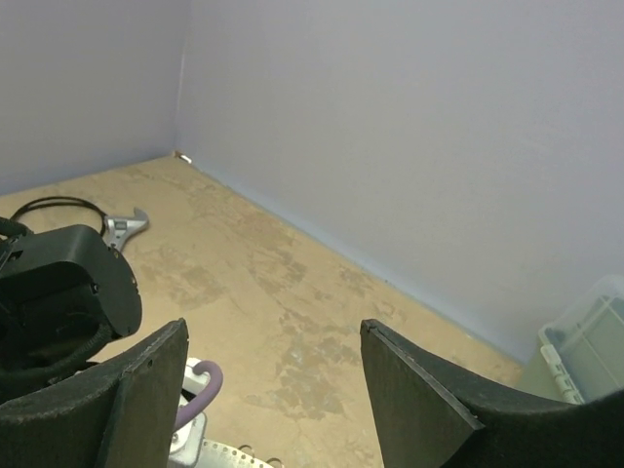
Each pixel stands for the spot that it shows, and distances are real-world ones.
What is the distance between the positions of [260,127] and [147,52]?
0.862 ft

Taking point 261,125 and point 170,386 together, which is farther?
point 261,125

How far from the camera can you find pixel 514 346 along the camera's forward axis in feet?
2.188

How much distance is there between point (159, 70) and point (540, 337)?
0.803 metres

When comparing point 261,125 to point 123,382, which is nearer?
point 123,382

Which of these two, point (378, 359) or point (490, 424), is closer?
point (490, 424)

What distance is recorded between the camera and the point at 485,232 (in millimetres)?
647

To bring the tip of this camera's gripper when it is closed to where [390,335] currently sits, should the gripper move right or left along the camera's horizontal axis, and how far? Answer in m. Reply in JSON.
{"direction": "right", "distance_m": 0.035}

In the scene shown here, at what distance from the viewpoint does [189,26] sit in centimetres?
83.4

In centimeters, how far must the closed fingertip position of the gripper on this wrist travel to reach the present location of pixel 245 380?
37.7

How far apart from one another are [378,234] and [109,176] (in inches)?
20.34

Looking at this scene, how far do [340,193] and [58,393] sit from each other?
2.293ft

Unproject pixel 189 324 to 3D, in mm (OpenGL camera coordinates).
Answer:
(-159, -117, -537)

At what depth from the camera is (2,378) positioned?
19.7 cm

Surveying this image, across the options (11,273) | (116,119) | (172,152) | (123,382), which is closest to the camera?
(123,382)

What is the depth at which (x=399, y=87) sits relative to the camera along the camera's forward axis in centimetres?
65.1

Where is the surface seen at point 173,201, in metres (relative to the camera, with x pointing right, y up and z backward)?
(-0.260, 0.061, -0.772)

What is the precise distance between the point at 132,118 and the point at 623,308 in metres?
0.841

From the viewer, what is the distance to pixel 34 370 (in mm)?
202

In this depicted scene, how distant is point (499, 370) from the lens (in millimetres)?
622

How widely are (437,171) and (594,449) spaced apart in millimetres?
643

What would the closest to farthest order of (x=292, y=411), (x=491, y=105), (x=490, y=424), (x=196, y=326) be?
(x=490, y=424)
(x=292, y=411)
(x=196, y=326)
(x=491, y=105)

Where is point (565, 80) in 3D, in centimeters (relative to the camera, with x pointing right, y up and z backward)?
(30.9, 18.9, -54.2)

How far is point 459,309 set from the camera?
0.703 m

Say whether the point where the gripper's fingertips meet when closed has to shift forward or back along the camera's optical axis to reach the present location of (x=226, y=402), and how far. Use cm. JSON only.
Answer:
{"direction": "forward", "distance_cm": 31.1}

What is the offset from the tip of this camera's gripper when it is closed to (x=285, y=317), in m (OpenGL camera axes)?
(-0.026, -0.090, -0.449)

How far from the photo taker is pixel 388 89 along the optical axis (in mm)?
660
